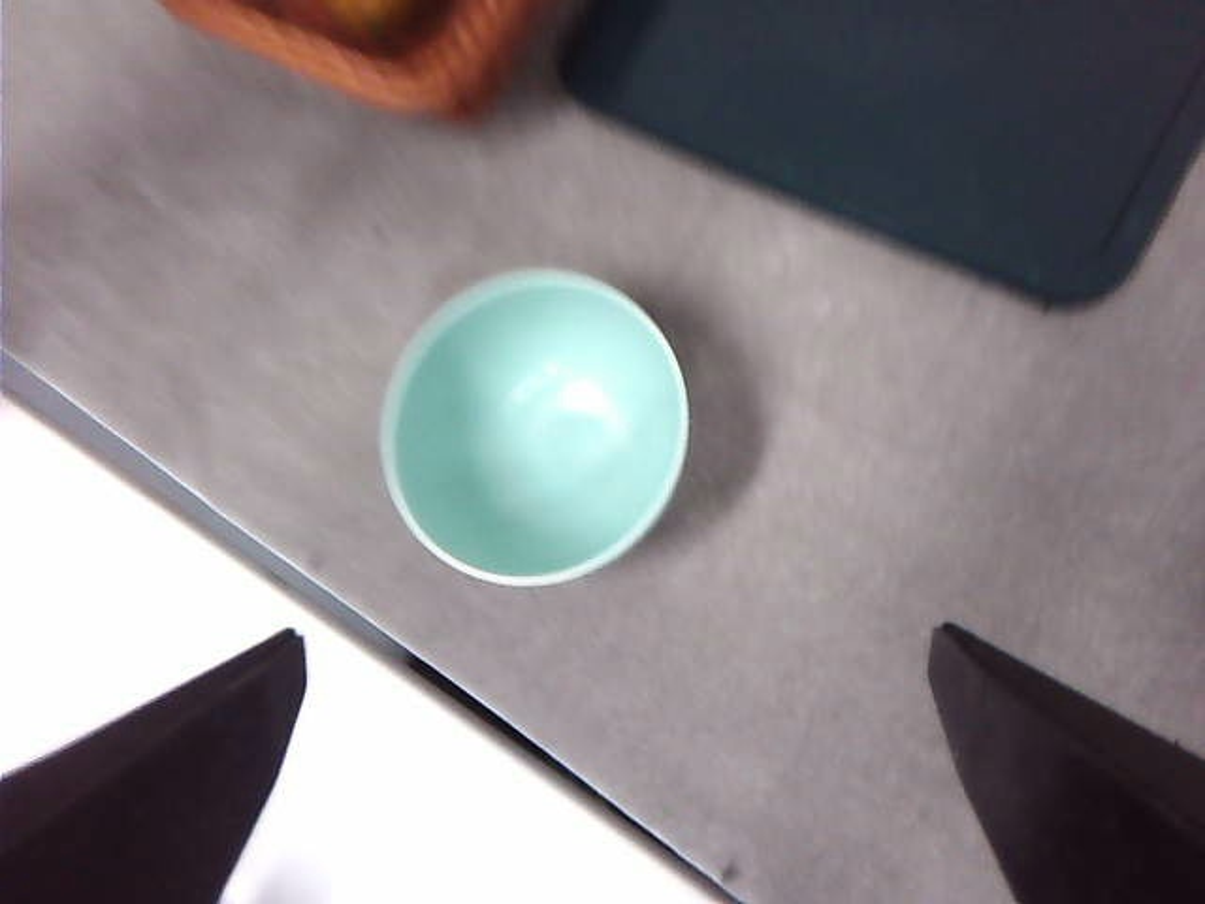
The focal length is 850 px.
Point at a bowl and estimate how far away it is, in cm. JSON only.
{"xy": [537, 419], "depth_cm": 36.6}
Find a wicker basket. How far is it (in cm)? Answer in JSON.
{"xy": [449, 74], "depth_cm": 35.3}
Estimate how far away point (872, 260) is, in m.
0.36
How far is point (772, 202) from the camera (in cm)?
37.4
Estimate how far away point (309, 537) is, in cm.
38.9
